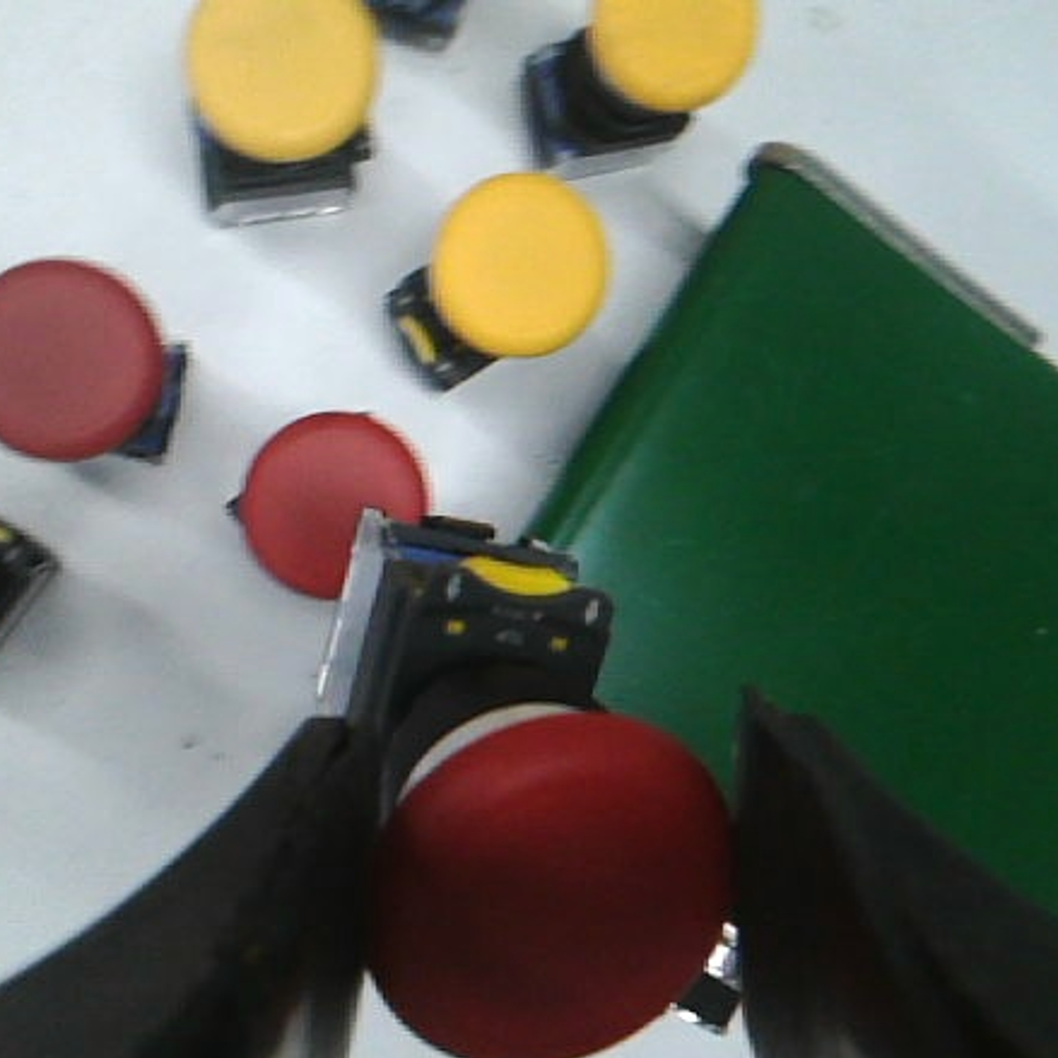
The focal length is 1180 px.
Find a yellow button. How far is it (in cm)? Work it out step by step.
Location: (283, 71)
Opposite edges: (191, 80), (374, 80)
Size in the image = 374 − 191 = 183 px
Actual size ≈ 3.6 cm
Distance = focal length × actual size ÷ size in the image = 1180 × 3.6 ÷ 183 = 23.2 cm
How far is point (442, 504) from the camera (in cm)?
32.1
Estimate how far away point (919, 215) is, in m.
0.352
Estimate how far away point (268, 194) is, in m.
0.285
